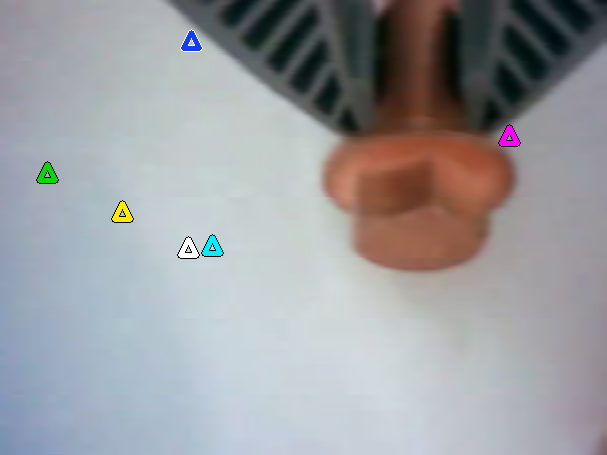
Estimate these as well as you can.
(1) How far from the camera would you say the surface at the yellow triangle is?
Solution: Roughly 135 millimeters
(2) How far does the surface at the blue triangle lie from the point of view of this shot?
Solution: Roughly 114 millimeters
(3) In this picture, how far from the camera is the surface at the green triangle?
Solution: Roughly 131 millimeters
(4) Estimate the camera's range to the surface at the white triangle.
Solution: Roughly 138 millimeters
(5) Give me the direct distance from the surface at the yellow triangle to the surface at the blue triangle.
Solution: Roughly 56 millimeters
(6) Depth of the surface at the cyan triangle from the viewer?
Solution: Roughly 138 millimeters
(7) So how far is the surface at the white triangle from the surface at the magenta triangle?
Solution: Roughly 102 millimeters
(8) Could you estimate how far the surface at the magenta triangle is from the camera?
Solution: Roughly 120 millimeters
